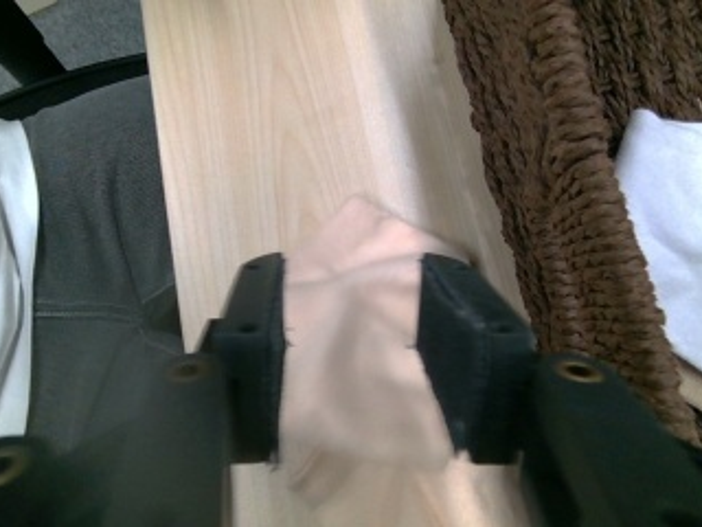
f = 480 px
Query: Depth reading at the spot at column 420, row 383 in centimeters? Roughly is fine. Just the number.
Result: 21
Query: Report the point-to-point distance between the spot at column 395, row 216 and the spot at column 334, row 380. Give it in centimeters. Roughly is fine. Just the number.
Result: 8
Query: what's the real distance the spot at column 110, row 189 to the spot at column 148, row 110
Give it in centimeters. Roughly is fine. Just the number.
Result: 6
Query: Is the spot at column 648, row 251 farther from the camera than the spot at column 395, row 216, or is it the other way around?
Result: spot at column 395, row 216
Query: Could you estimate how far the spot at column 189, row 99 is from the camera in centimeters? Roughly is fine. Just the number.
Result: 25
Query: Is it the case that the spot at column 334, row 380 is closer to the camera than the spot at column 110, row 189? Answer yes or no.
Result: yes
Query: In three-dimensional space, how far apart are the spot at column 420, row 383 and the spot at column 189, row 99 in centimeters? Roughly is fine. Just the number.
Result: 19
Query: How far back from the lens is the spot at column 148, row 110 in centimeters? Roughly is fine. Just the number.
Result: 34
